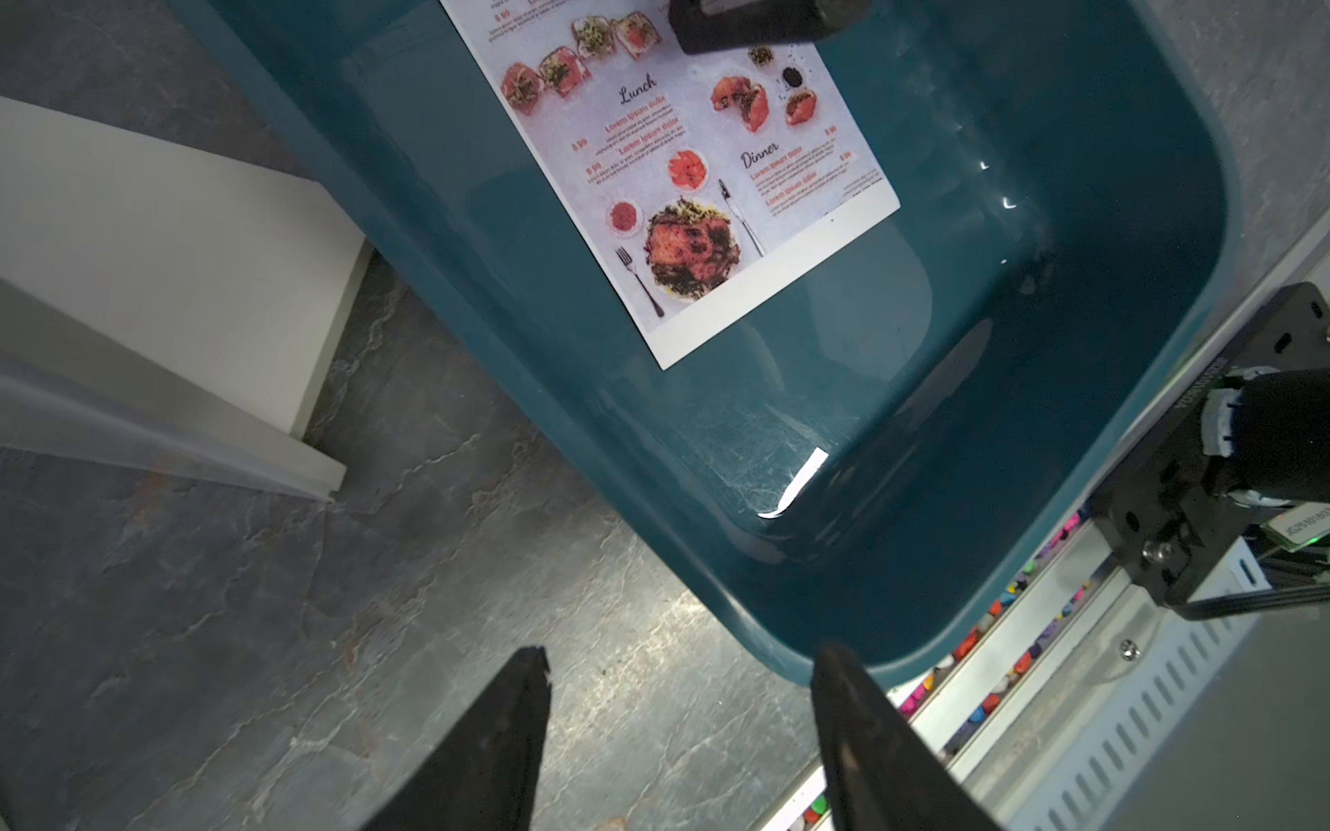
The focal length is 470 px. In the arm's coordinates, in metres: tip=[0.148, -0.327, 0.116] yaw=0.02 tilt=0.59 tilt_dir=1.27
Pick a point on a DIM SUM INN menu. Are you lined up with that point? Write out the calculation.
DIM SUM INN menu: pixel (708, 163)
Going straight down, the gripper lands at: (619, 562)
Offset right in the picture: about 0.036 m
Offset up in the picture: about 0.160 m
Picture right, in the arm's axes = (cos(yaw), sin(yaw)) = (cos(0.02), sin(0.02)) = (1.000, 0.020)
Picture up, in the arm's axes = (-sin(yaw), cos(yaw)) = (-0.020, 1.000)
Move = offset right * picture right + offset up * picture up = 0.036 * (1.000, 0.020) + 0.160 * (-0.020, 1.000) = (0.033, 0.161) m
Goal = tip + move = (0.148, -0.327) + (0.033, 0.161) = (0.181, -0.166) m
Distance to move = sqrt(0.033^2 + 0.161^2) = 0.164 m
Lined up (within 0.02 m)? 0.164 >= 0.02, so no
